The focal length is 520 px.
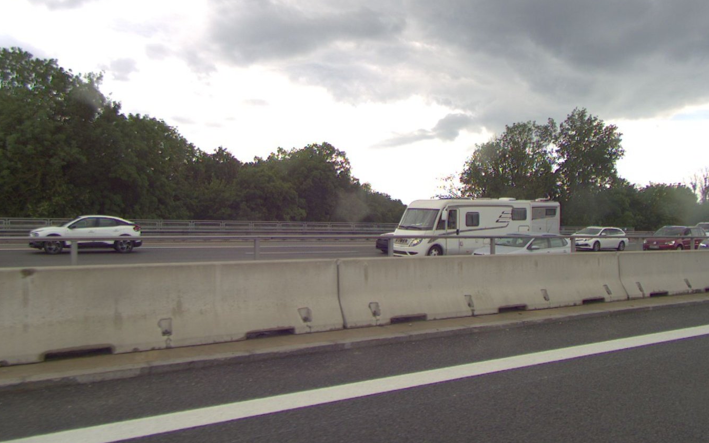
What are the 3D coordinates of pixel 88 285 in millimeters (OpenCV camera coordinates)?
(-2623, 609, 4907)

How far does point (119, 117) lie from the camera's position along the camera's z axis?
4782 cm

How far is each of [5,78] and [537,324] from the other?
5352 cm

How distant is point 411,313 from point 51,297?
4.41 meters

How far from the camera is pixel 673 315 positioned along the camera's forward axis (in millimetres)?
8408

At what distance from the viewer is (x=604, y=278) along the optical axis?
967cm

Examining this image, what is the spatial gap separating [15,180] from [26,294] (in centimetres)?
4839

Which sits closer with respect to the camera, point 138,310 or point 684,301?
point 138,310

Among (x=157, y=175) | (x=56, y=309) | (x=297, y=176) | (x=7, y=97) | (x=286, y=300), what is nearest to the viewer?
(x=56, y=309)

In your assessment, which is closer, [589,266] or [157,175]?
[589,266]

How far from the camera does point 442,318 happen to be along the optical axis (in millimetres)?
7244

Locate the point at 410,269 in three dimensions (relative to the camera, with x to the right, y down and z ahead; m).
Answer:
(0.76, 0.64, 7.24)

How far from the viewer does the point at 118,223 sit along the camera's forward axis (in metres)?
20.7

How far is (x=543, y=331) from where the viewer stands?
6.90m

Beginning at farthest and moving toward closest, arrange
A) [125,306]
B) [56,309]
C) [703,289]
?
[703,289] > [125,306] > [56,309]

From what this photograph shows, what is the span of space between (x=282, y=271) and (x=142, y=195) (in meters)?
46.3

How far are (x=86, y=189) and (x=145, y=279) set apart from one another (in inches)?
1792

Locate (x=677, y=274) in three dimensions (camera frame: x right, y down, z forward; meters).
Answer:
(6.44, 1.01, 11.05)

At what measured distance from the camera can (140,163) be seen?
50.5 metres

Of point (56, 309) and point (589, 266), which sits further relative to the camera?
point (589, 266)

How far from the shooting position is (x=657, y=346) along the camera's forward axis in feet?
21.2

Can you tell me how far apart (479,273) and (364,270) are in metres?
2.09

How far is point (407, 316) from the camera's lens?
7.09 meters
